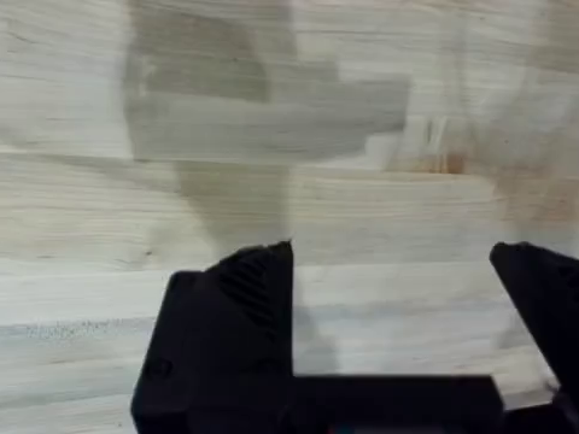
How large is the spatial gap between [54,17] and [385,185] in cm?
24.9

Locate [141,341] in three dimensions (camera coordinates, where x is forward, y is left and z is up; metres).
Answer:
(0.372, 0.125, -0.106)

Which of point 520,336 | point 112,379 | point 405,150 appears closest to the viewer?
point 405,150

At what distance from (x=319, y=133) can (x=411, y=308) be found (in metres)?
0.224

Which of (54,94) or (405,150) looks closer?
(54,94)

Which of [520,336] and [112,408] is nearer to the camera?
[112,408]

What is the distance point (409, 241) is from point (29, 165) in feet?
0.986

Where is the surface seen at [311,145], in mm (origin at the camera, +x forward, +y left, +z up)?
(320, -16, 52)

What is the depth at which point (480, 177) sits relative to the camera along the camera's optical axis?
0.379 meters

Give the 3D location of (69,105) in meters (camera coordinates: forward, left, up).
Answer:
(0.264, 0.131, 0.067)

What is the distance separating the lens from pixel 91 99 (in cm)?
26.6

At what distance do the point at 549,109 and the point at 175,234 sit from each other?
318 millimetres

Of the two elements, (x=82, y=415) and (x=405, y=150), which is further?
(x=82, y=415)

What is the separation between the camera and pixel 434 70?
0.316 metres

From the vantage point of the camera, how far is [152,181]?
302 millimetres

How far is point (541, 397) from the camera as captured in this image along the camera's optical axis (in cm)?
61.8

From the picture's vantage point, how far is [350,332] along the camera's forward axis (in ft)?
1.435

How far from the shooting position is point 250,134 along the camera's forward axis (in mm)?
303

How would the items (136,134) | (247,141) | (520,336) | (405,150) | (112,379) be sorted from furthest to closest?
(520,336)
(112,379)
(405,150)
(247,141)
(136,134)

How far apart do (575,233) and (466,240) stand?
136 mm

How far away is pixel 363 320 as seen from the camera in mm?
434

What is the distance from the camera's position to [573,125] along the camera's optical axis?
14.86 inches

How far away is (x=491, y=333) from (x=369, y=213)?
25.6 centimetres
